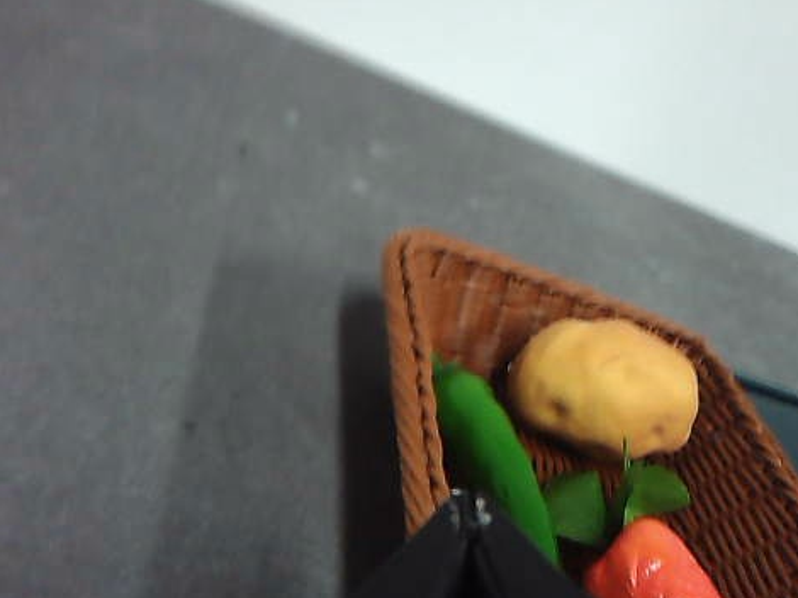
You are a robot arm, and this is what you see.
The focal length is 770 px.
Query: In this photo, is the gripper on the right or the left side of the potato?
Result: Left
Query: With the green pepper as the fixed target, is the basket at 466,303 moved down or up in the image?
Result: Down
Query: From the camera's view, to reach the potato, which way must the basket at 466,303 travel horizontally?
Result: Right
